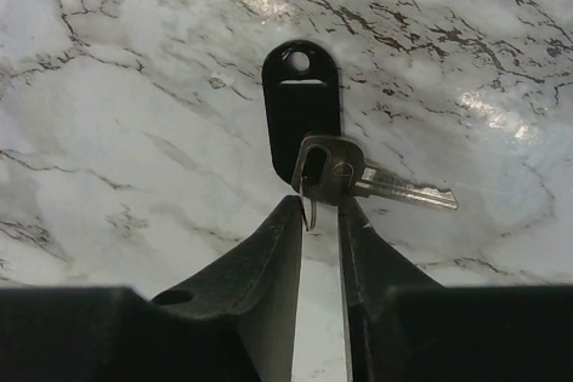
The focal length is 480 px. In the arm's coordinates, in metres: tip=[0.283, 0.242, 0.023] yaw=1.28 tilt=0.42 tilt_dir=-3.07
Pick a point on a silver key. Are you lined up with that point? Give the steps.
Silver key: pixel (330, 170)
Spot straight below the gripper: (320, 199)
Error right in the image ≈ 0.003 m
Error up in the image ≈ 0.011 m
Image right, in the arm's axes = (cos(yaw), sin(yaw)) = (cos(1.28), sin(1.28)) = (0.287, 0.958)
Image up, in the arm's axes = (-sin(yaw), cos(yaw)) = (-0.958, 0.287)
Move = error right × image right + error up × image up = 0.003 × (0.287, 0.958) + 0.011 × (-0.958, 0.287) = (-0.010, 0.006) m
New position = tip + move = (0.283, 0.242) + (-0.010, 0.006) = (0.273, 0.248) m
Length of the move = √((-0.010)² + 0.006²) = 0.012 m
Lined up (within 0.02 m)? 0.012 < 0.02, so yes
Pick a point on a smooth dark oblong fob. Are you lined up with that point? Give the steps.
Smooth dark oblong fob: pixel (301, 80)
Spot straight below the gripper: (320, 199)
Error right in the image ≈ -0.005 m
Error up in the image ≈ 0.039 m
Image right, in the arm's axes = (cos(yaw), sin(yaw)) = (cos(1.28), sin(1.28)) = (0.287, 0.958)
Image up, in the arm's axes = (-sin(yaw), cos(yaw)) = (-0.958, 0.287)
Move = error right × image right + error up × image up = -0.005 × (0.287, 0.958) + 0.039 × (-0.958, 0.287) = (-0.039, 0.006) m
New position = tip + move = (0.283, 0.242) + (-0.039, 0.006) = (0.244, 0.248) m
Length of the move = √((-0.039)² + 0.006²) = 0.039 m
Lined up (within 0.02 m)? 0.039 ≥ 0.02, so no
